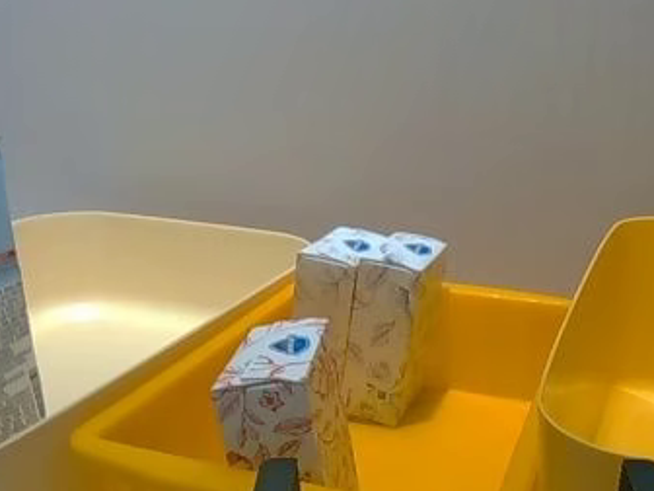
- the point at x=119, y=67 or the point at x=452, y=182 in front: the point at x=452, y=182
- the point at x=444, y=293 depth beyond the point at x=22, y=488: 17 cm
- the point at x=335, y=112 or the point at x=436, y=308 in front: the point at x=436, y=308
- estimated depth of the point at x=90, y=380: 52 cm
